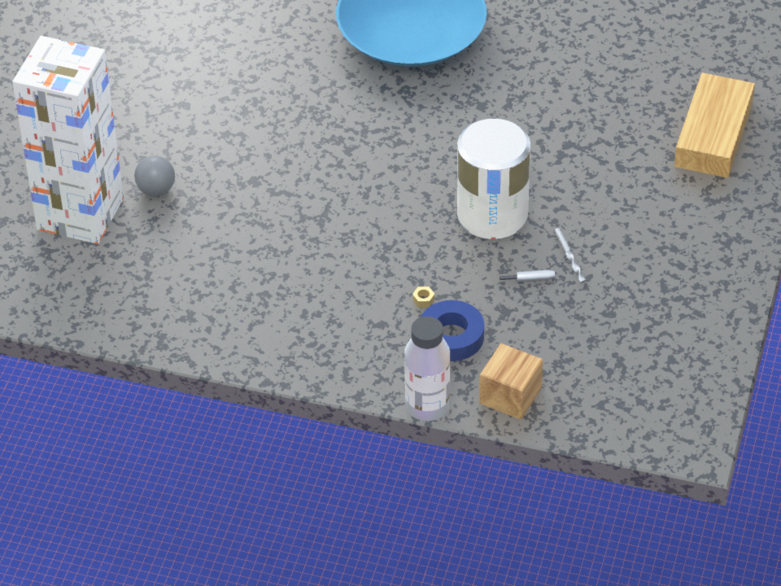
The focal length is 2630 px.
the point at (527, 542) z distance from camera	343 cm
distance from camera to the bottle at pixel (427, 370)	252 cm
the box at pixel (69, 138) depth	263 cm
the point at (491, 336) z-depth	264 cm
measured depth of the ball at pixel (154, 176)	275 cm
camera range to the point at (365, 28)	294 cm
